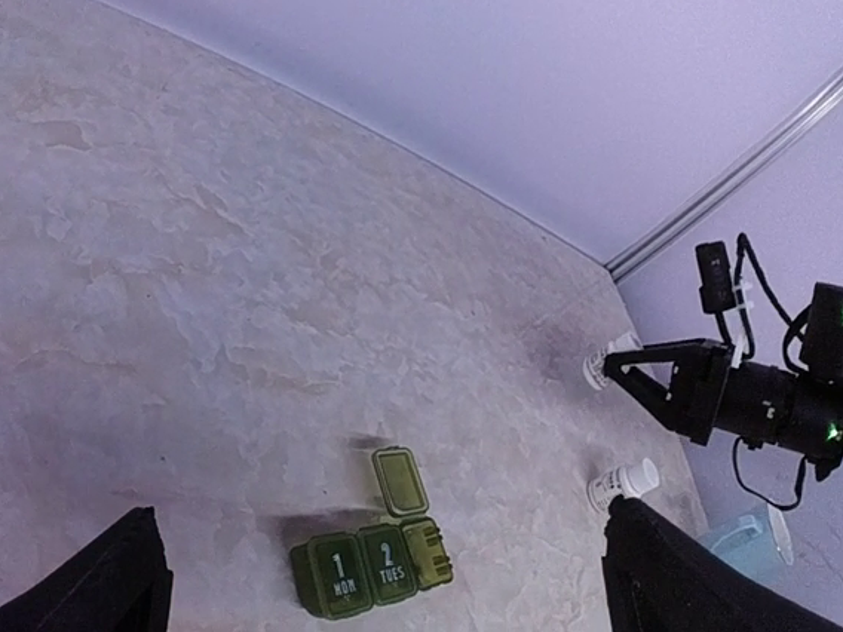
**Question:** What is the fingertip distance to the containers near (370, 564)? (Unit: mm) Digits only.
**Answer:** 160

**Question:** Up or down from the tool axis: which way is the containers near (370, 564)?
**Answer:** down

